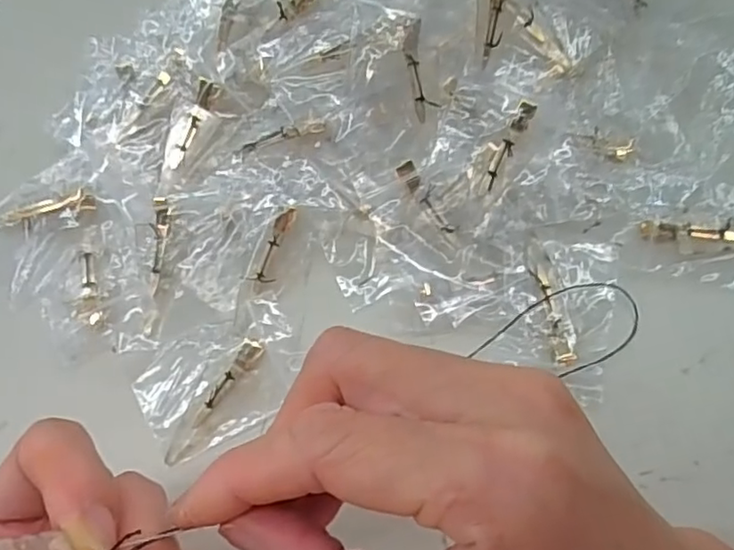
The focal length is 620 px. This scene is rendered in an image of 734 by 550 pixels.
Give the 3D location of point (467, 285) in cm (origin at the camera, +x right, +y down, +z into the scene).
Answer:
(4.3, 0.4, 26.5)

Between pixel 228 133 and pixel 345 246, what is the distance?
0.242 feet

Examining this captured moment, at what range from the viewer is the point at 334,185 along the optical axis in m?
0.272

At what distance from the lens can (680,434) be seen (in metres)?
0.250

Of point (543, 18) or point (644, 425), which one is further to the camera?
point (543, 18)

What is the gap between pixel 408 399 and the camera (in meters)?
0.143

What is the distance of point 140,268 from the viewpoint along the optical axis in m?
0.271

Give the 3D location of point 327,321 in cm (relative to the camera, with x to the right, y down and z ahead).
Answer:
(-1.7, 2.0, 26.8)

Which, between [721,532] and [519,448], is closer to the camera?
[519,448]

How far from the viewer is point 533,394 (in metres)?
0.138

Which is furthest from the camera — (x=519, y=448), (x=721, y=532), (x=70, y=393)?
(x=70, y=393)

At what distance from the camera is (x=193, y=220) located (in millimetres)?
274

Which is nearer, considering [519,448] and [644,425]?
[519,448]

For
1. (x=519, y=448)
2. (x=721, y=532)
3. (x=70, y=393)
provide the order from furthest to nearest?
1. (x=70, y=393)
2. (x=721, y=532)
3. (x=519, y=448)

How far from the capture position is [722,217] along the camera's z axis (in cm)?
26.6

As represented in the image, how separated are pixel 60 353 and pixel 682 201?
0.906ft

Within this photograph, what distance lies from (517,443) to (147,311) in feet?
0.638

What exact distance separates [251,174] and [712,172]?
0.196 metres

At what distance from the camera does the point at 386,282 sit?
0.272 metres

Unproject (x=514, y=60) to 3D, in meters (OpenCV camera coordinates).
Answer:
(0.066, -0.096, 0.277)

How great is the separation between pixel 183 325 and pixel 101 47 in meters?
0.140

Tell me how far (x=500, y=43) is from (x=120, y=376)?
0.722 feet

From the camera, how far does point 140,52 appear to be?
0.953ft
